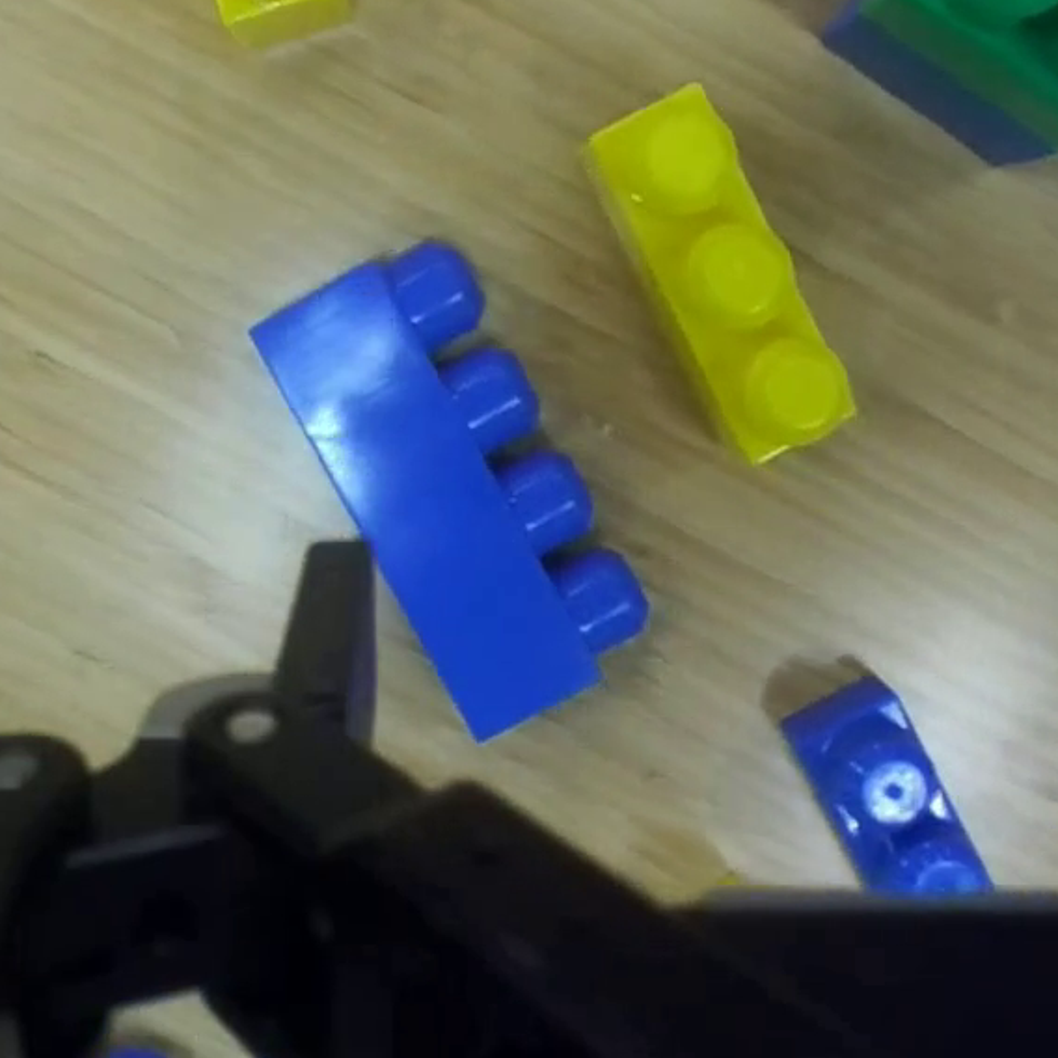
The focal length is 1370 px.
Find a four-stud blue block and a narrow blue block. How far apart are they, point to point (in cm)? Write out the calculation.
Four-stud blue block: pixel (434, 500), depth ~ 35.9 cm
Narrow blue block: pixel (881, 777), depth ~ 36.3 cm
Gap in the image plane ~ 14.0 cm
Depth gap = 36.3 - 35.9 = 0.4 cm
Distance = sqrt(gap in the image plane**2 + depth gap**2) = sqrt(14.0**2 + 0.4**2) = 14.0 cm
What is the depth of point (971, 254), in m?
0.386
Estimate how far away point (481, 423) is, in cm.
36.1
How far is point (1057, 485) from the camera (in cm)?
39.3
